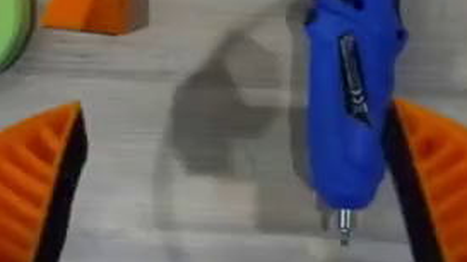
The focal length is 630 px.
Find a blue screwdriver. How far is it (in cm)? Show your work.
Location: (354, 31)
Opposite edges: (306, 37), (406, 35)
Apparent size = √((406 − 306)² + (37 − 35)²) = 100 px
Real size ≈ 5.4 cm
Distance from the camera = focal length × real size / apparent size = 630 × 5.4 / 100 = 34.0 cm
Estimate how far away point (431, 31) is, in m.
0.37
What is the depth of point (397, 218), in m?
0.37
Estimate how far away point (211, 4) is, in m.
0.38
